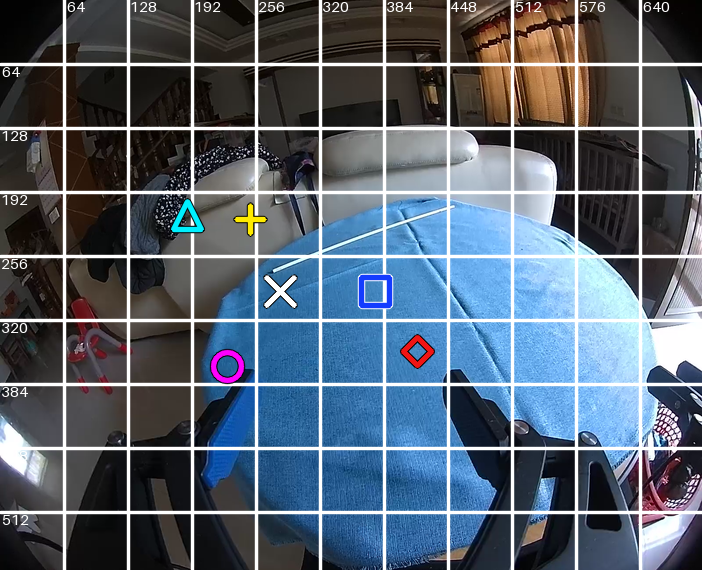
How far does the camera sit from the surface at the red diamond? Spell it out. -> fourteen inches
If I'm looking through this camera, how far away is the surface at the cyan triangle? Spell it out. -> thirty-two inches
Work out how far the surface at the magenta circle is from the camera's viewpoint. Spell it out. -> fifteen inches
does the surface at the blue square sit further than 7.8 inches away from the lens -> yep
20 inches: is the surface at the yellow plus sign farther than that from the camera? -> yep
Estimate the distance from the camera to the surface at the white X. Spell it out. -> twenty-one inches
